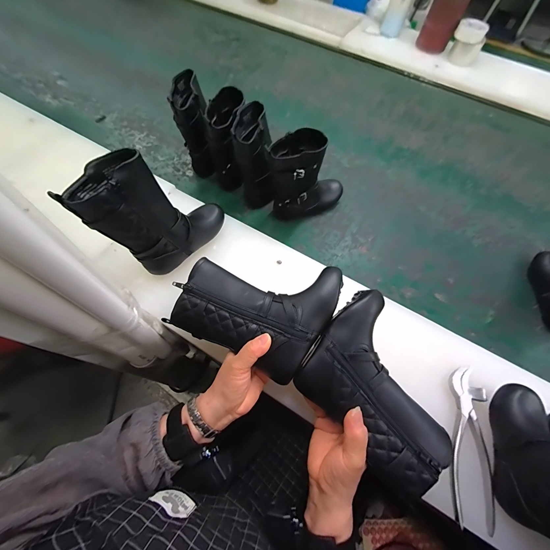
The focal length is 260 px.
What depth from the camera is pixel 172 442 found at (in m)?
0.316

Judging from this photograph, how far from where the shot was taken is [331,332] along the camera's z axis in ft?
1.067

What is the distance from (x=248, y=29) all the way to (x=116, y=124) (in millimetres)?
687

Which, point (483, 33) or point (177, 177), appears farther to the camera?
point (483, 33)

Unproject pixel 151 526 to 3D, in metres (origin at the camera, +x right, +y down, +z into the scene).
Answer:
(-0.112, 0.227, 0.235)

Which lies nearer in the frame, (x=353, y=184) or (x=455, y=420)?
(x=455, y=420)

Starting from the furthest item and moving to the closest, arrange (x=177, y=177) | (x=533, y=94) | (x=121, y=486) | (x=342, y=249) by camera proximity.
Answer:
(x=533, y=94) → (x=177, y=177) → (x=342, y=249) → (x=121, y=486)

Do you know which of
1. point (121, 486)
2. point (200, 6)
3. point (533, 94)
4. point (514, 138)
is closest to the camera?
point (121, 486)

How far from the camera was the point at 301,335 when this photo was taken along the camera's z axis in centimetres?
32.2

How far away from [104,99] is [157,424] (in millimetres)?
904

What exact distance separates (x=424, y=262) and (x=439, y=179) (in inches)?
11.11

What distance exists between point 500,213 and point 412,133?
325 millimetres

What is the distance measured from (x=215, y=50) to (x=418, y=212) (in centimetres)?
90.4

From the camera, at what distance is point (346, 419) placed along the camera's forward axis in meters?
0.297

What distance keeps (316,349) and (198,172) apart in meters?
0.522

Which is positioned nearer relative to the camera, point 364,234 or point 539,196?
point 364,234

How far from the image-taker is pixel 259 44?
0.957 meters

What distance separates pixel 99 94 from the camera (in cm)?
78.4

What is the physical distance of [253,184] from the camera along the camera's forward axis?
543 mm

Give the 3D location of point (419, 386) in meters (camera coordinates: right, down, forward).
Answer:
(0.223, 0.172, 0.401)

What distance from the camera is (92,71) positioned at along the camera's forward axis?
0.849m

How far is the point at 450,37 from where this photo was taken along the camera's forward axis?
0.879 meters

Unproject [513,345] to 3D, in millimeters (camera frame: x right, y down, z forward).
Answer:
(449, 134, 490)
